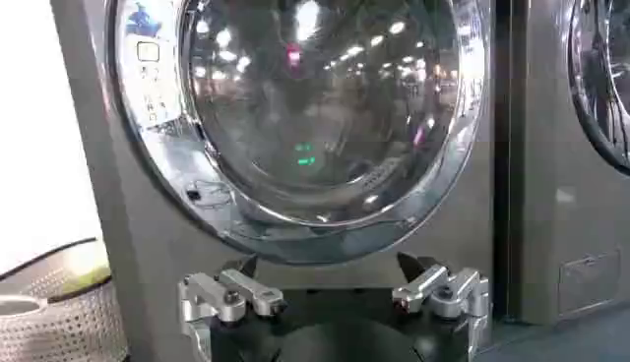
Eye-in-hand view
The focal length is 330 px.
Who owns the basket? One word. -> Unknown
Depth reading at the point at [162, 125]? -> 41.7 centimetres.
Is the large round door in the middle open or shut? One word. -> Shut
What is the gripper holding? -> Nothing
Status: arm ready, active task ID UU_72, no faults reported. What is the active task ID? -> The active task ID is UU_72.
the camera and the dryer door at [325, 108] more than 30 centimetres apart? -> Yes.
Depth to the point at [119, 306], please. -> 45.5 centimetres.
